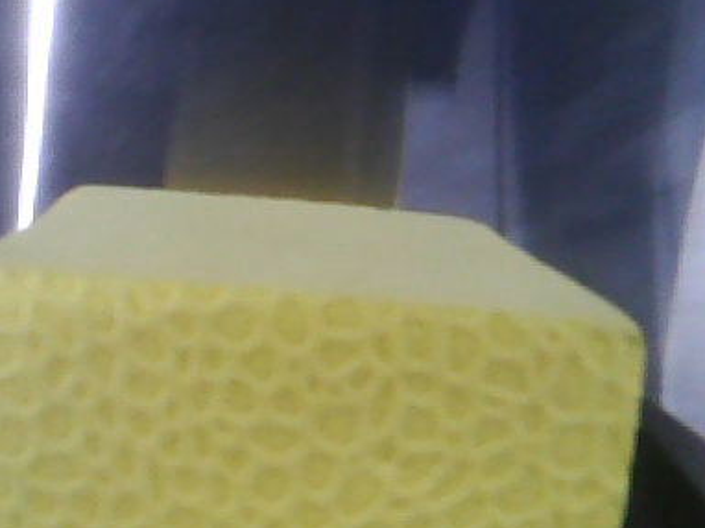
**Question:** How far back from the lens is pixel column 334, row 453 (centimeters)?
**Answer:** The depth is 7.7 cm.

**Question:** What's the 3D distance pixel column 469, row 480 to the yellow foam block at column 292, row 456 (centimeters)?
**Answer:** About 1.5 cm, straight-line.

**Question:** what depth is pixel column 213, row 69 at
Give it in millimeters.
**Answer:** Maybe 176 mm.

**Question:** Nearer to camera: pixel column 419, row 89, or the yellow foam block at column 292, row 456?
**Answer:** The nearer one is the yellow foam block at column 292, row 456.

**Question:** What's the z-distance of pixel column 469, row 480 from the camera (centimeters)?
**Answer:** 7.9 cm or so.

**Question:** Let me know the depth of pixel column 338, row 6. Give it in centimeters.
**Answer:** Maybe 17.6 cm.

